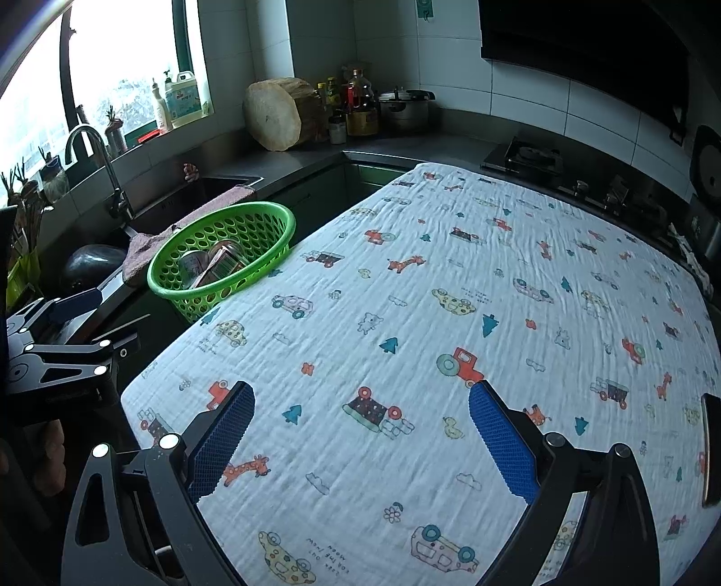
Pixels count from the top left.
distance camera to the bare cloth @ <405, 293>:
30 cm
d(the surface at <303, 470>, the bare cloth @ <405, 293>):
21 cm
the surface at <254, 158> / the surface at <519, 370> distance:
105 cm
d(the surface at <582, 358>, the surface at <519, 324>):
8 cm
